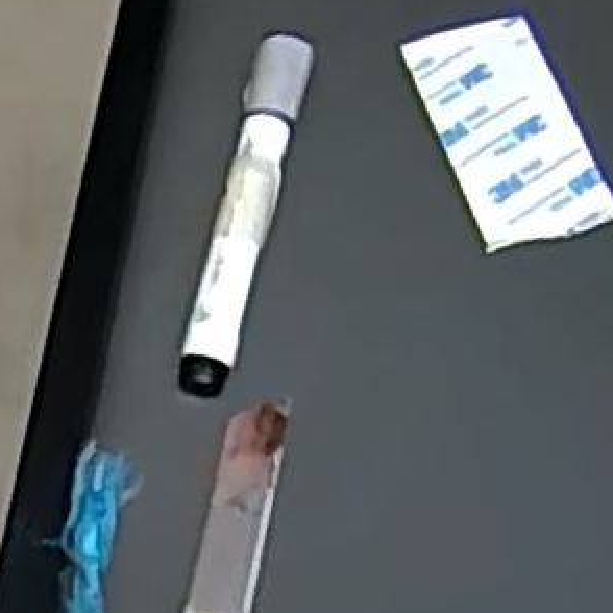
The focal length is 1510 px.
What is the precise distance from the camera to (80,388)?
1.512 ft

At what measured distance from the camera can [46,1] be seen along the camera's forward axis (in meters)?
1.704

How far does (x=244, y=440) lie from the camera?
0.468m

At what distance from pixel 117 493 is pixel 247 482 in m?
0.039

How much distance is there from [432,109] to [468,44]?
29 mm

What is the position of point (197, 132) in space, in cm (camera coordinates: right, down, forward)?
(-4.9, -7.9, 67.9)

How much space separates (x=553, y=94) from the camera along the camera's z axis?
0.533 metres

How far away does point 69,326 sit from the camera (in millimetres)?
475

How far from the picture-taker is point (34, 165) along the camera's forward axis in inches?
63.06

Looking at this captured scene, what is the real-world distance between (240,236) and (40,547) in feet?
0.383

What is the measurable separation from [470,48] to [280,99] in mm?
79

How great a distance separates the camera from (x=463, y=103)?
1.737ft

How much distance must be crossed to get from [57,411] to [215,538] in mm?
61

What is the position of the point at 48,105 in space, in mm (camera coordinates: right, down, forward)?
(-278, -218, 1637)

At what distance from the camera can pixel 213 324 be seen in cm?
47.2

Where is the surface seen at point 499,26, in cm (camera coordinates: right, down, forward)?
(7.1, -10.3, 54.5)

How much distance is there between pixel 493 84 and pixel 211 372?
0.499 ft

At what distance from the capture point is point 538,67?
538mm
